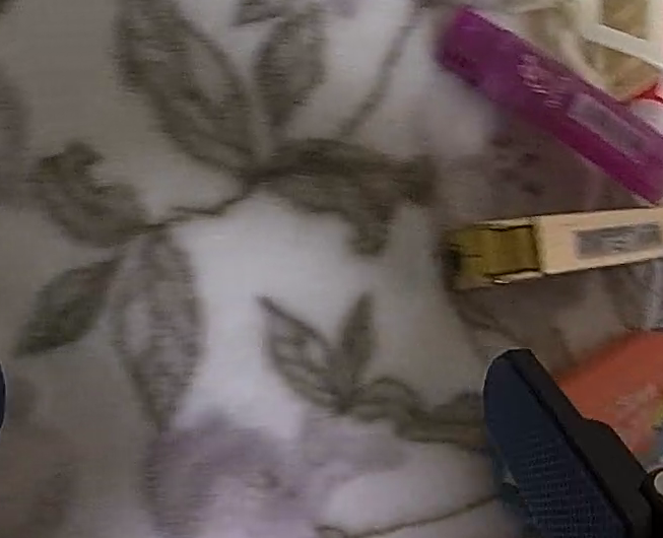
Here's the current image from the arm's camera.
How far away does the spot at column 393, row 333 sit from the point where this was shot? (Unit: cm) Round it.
Roughly 16 cm
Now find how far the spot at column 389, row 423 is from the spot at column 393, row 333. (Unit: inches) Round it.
Roughly 1 in
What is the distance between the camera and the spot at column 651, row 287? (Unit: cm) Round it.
Roughly 19 cm
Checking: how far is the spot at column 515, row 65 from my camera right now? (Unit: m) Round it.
Roughly 0.16 m
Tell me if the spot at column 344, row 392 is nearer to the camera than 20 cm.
Yes
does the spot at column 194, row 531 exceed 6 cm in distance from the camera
Yes
